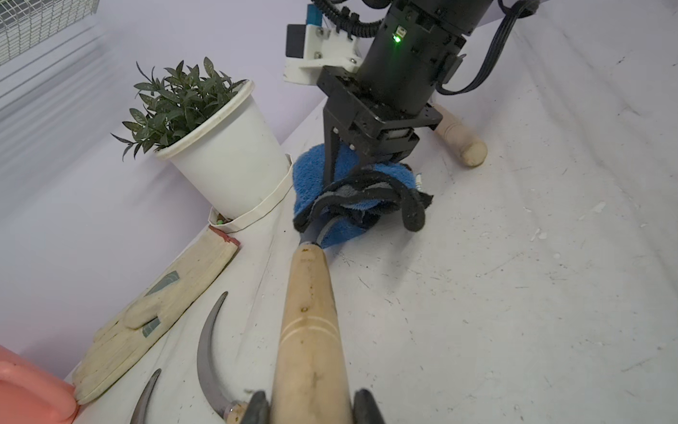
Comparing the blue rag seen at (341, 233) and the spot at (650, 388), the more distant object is the blue rag seen at (341, 233).
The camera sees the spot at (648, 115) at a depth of 256 mm.
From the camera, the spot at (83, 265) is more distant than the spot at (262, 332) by 168 mm.
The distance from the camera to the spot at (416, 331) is 218 mm.
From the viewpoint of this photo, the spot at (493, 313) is 203 mm away.
